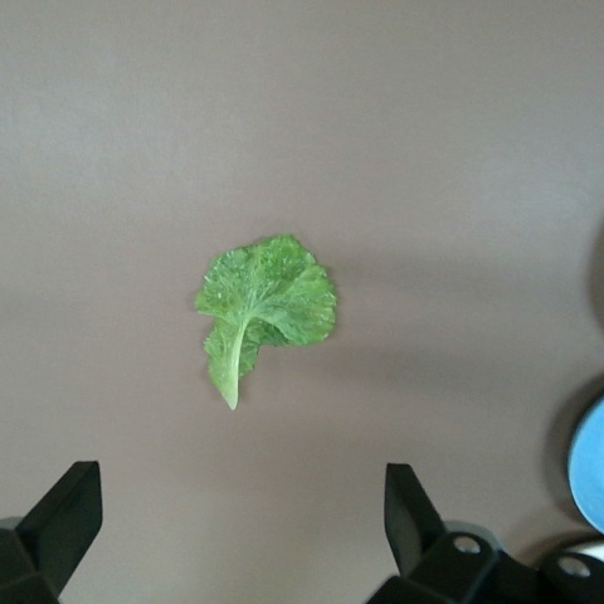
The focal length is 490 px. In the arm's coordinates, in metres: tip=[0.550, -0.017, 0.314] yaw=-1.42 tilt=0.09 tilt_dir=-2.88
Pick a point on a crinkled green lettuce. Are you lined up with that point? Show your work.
Crinkled green lettuce: at (267, 295)
Where the gripper would land: (258, 315)
Error right in the picture ≈ 0.008 m
Error up in the picture ≈ 0.019 m
Picture right, in the arm's axes = (cos(yaw), sin(yaw)) = (cos(-1.42), sin(-1.42)) = (0.150, -0.989)
Picture up, in the arm's axes = (-sin(yaw), cos(yaw)) = (0.989, 0.150)
Move = error right × picture right + error up × picture up = 0.008 × (0.150, -0.989) + 0.019 × (0.989, 0.150) = (0.020, -0.005) m
New position = tip + move = (0.550, -0.017) + (0.020, -0.005) = (0.570, -0.022) m
Length of the move = √(0.020² + (-0.005)²) = 0.021 m
Lined up (within 0.02 m)? 0.021 ≥ 0.02, so no
